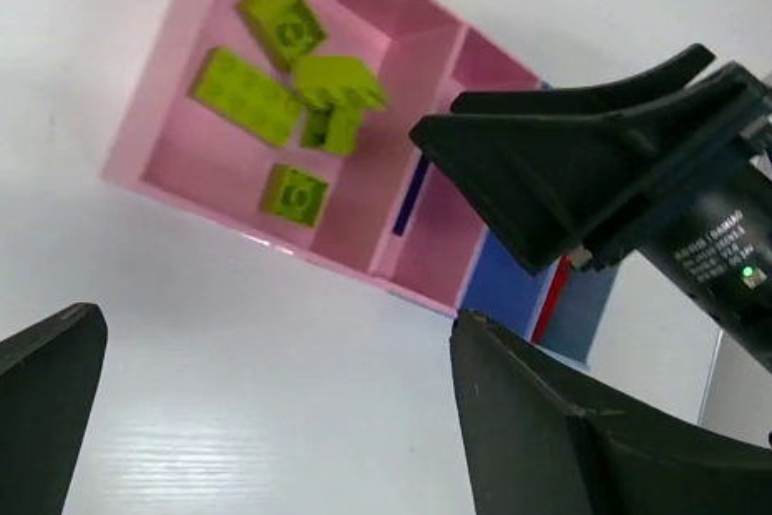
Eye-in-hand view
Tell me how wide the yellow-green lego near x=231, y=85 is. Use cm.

3.3 cm.

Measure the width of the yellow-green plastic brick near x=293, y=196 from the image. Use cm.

3.8 cm.

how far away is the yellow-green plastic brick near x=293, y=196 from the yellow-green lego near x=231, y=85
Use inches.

3.0 in.

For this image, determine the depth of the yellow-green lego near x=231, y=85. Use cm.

37.2 cm.

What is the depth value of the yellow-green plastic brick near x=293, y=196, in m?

0.404 m.

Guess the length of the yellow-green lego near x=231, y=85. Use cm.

6.6 cm.

